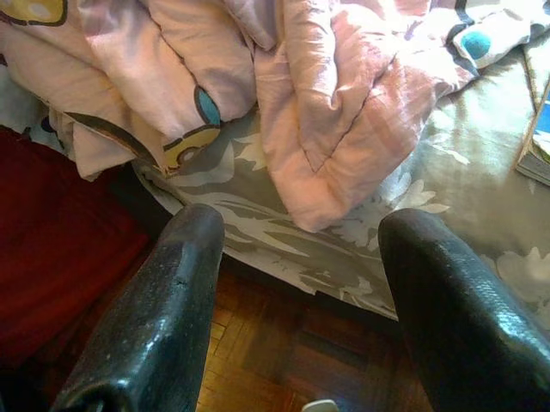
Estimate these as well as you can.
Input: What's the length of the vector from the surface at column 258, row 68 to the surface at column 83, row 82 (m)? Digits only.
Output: 0.139
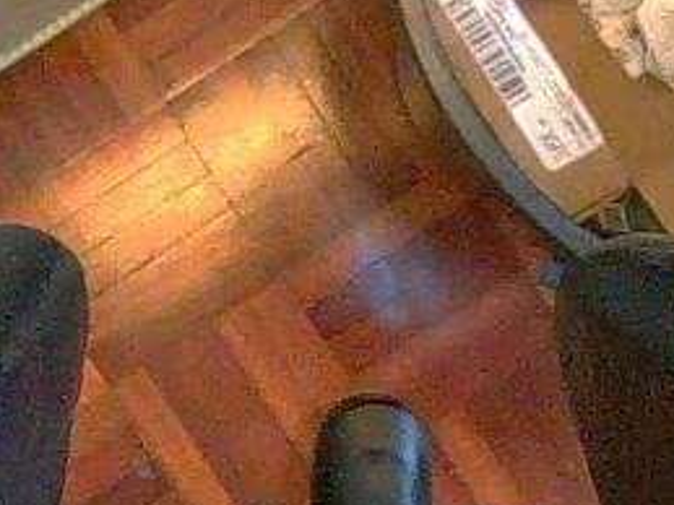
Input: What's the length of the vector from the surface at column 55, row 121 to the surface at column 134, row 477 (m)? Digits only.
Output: 0.219
